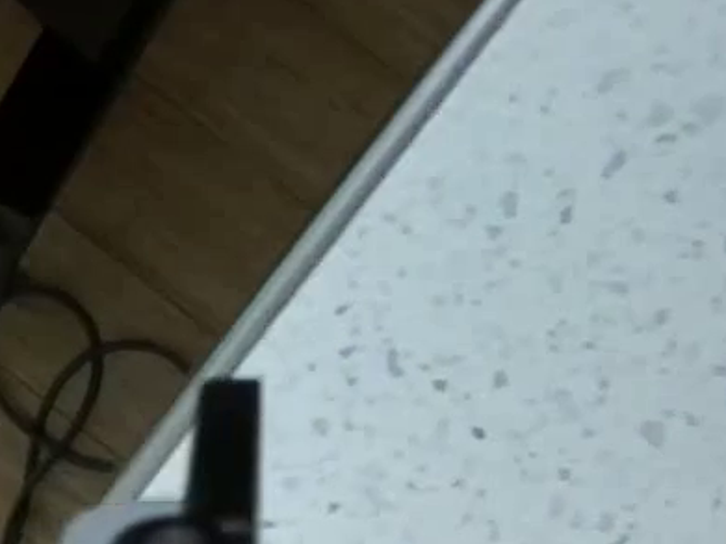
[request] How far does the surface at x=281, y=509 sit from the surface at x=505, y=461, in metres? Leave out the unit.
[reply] 0.044
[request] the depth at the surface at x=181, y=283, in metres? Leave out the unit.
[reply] 1.183
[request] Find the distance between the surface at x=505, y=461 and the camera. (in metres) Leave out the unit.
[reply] 0.263
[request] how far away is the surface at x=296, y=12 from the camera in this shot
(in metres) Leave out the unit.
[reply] 1.178
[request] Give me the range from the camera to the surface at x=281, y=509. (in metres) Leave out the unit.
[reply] 0.264
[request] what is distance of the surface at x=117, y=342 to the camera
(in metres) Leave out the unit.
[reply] 1.185
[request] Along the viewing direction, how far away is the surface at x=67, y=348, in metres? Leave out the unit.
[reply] 1.191
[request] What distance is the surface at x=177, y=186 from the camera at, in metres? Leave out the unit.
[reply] 1.182
